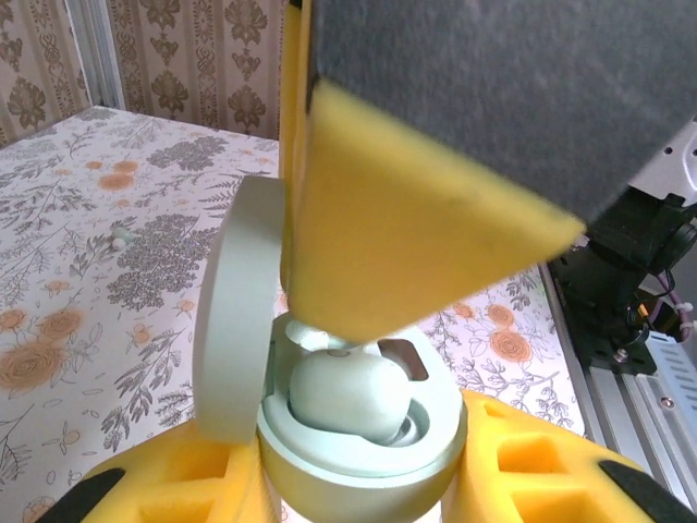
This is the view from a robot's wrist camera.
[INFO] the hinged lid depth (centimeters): 5.3
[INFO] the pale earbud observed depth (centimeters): 6.3
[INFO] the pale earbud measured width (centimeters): 1.3
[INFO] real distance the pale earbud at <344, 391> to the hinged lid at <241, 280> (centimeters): 2.4
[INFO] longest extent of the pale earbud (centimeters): 1.9
